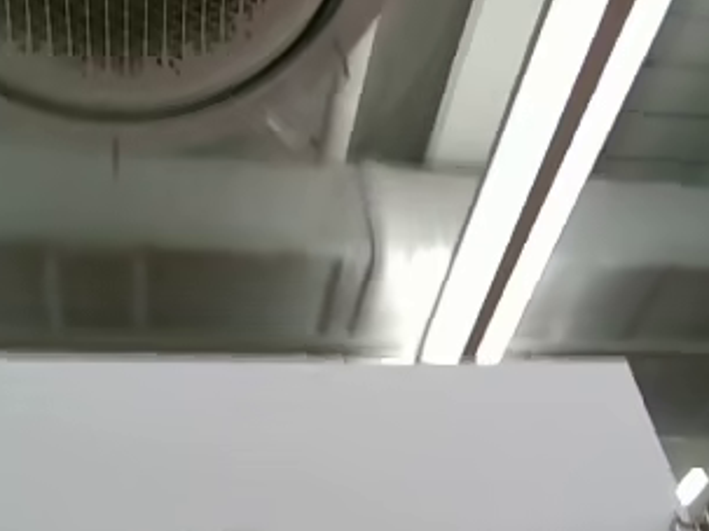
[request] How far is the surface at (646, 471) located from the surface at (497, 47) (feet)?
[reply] 4.8 feet.
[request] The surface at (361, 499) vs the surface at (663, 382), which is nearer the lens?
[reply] The surface at (361, 499).
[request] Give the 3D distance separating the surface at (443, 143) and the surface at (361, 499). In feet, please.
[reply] 5.4 feet.
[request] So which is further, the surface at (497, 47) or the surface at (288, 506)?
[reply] The surface at (497, 47).
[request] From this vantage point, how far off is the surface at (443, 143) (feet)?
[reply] 7.3 feet.
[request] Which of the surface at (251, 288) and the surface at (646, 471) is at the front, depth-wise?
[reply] The surface at (646, 471).
